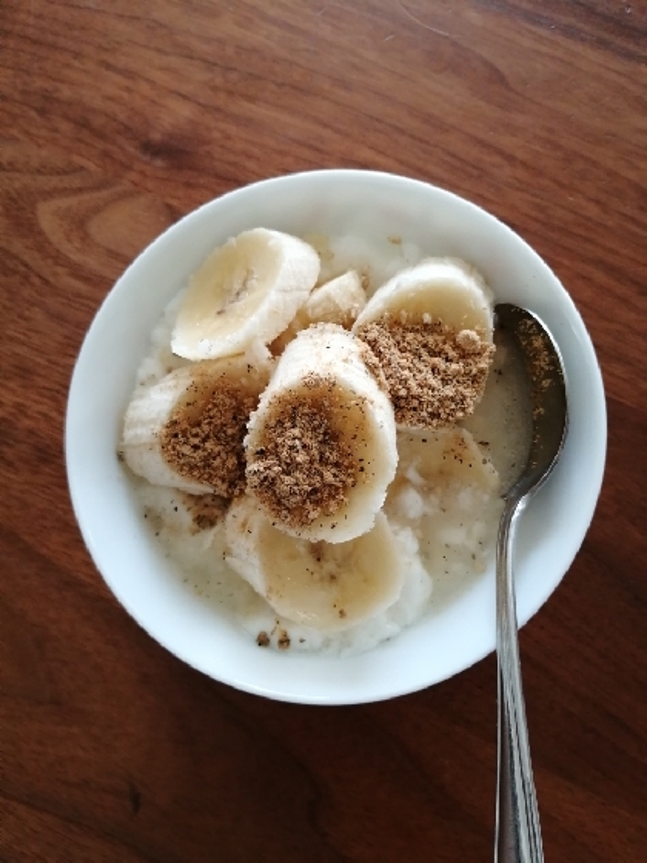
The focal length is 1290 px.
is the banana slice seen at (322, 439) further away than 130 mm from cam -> yes
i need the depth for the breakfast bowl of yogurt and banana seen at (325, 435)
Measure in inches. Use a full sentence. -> In camera coordinates, the breakfast bowl of yogurt and banana seen at (325, 435) has a depth of 12.3 in.
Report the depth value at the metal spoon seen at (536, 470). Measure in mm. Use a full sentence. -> The metal spoon seen at (536, 470) lies at roughly 331 mm from the camera.
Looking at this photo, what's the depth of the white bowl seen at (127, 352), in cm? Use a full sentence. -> Looking through the camera, the white bowl seen at (127, 352) is about 34.0 cm away.
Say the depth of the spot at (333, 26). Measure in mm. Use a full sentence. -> Seen from the camera, the spot at (333, 26) lies at a depth of 365 mm.
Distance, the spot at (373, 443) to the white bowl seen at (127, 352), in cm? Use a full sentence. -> The real-world distance between the spot at (373, 443) and the white bowl seen at (127, 352) is approximately 7.5 cm.
